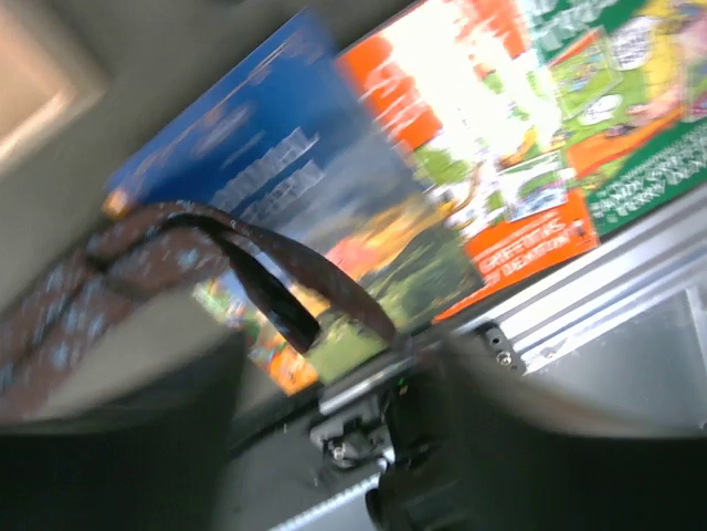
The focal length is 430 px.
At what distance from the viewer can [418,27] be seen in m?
0.237

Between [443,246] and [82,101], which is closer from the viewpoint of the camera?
[82,101]

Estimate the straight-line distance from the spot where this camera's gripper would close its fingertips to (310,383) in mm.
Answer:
252

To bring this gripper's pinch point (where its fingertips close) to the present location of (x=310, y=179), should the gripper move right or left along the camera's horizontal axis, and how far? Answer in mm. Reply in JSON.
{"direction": "left", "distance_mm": 22}

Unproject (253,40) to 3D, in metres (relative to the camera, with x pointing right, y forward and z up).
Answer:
(-0.058, 0.249, 0.132)

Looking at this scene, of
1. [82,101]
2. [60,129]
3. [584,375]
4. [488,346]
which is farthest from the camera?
[584,375]

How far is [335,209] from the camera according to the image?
0.270m

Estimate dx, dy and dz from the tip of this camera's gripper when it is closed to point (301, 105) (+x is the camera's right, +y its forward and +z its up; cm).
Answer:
(-2.5, 8.8, 11.0)

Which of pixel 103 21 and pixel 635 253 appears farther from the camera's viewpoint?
pixel 635 253

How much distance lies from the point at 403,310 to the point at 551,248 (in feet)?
0.380

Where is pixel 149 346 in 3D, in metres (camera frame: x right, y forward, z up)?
(-0.161, 0.340, -0.061)

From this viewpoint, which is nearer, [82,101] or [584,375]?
[82,101]

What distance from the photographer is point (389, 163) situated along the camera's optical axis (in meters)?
0.261

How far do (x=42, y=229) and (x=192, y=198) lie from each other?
0.383 ft

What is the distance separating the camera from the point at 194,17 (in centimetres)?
23.9

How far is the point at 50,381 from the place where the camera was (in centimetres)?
34.2

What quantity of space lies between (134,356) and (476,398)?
32.9 cm

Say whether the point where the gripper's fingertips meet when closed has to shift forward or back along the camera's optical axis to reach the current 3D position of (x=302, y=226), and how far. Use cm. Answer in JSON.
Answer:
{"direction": "forward", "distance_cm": 12.4}

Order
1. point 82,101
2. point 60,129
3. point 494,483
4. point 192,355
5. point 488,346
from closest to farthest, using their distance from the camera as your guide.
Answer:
point 494,483
point 82,101
point 60,129
point 192,355
point 488,346

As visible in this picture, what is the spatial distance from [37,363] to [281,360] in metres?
0.190

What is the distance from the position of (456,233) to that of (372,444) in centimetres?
23.3

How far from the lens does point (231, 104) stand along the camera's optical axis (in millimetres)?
233

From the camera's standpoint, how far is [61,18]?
0.233m

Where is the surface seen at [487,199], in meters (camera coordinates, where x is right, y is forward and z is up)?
(0.090, 0.289, 0.046)

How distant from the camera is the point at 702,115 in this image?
0.286m

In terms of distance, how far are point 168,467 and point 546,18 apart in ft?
0.931

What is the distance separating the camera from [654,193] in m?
0.307
